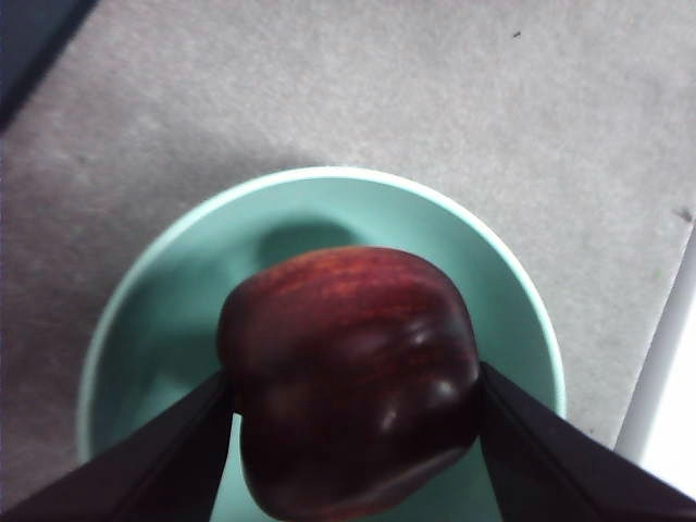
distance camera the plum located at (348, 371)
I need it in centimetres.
9.6 cm

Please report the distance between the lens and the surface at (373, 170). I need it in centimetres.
19.0 cm

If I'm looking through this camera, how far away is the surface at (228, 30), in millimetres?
187 mm

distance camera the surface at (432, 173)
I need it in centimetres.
19.4 cm

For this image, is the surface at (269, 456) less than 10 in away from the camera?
yes

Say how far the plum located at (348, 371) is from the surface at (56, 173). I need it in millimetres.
136 mm

